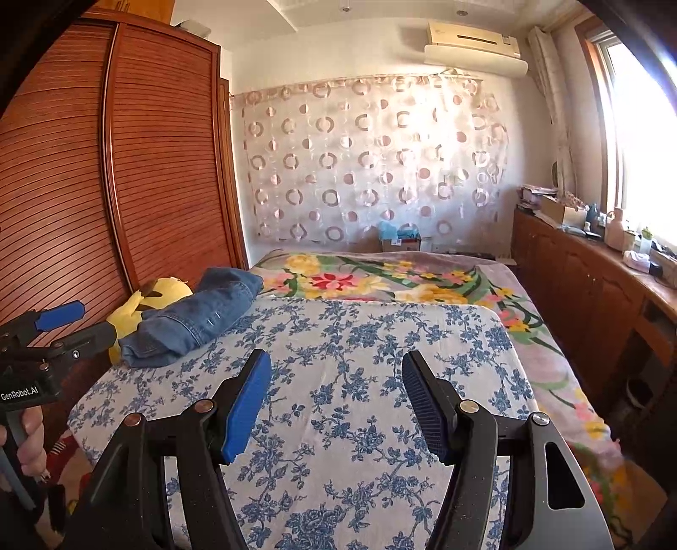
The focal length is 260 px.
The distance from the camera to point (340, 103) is 1.71m.
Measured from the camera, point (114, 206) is 0.60m away.
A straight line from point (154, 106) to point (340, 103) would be 1.48m long.
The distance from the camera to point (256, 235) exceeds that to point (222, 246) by 0.98m.
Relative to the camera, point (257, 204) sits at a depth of 2.12m.
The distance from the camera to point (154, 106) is 0.63m.
